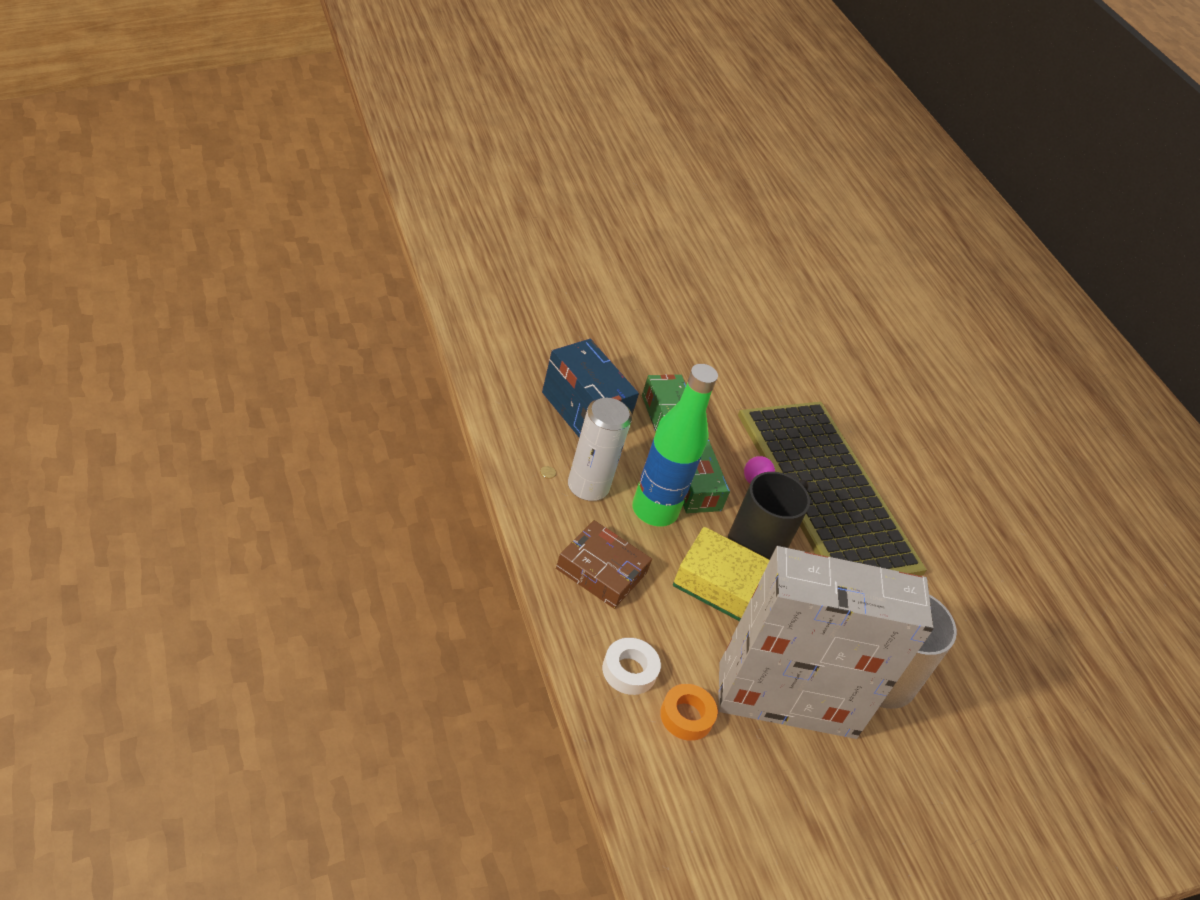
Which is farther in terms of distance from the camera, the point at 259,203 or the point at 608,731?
the point at 259,203

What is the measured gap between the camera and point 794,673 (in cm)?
122.2

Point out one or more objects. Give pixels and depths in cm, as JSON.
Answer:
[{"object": "can", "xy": [599, 448], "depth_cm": 138.7}, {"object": "sponge", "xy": [720, 573], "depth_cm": 136.7}]

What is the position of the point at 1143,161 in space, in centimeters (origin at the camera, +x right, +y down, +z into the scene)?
(86.4, -45.8, 188.1)

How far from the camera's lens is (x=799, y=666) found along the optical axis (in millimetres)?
1212

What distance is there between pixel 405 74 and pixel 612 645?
120.7 centimetres

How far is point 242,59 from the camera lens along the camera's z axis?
3537 mm

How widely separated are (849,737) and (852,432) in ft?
1.62

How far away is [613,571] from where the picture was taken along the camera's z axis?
1352 mm

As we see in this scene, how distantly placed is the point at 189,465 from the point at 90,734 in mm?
634

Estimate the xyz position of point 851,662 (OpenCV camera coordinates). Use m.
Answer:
(0.255, 0.215, 1.199)

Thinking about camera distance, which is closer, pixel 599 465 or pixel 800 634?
pixel 800 634

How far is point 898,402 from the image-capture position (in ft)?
5.62

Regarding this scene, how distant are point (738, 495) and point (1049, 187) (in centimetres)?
97.7

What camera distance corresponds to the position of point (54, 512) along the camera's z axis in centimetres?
231.5

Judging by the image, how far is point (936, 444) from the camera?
5.468ft

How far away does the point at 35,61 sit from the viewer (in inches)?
124.85

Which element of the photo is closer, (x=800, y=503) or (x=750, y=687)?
(x=750, y=687)
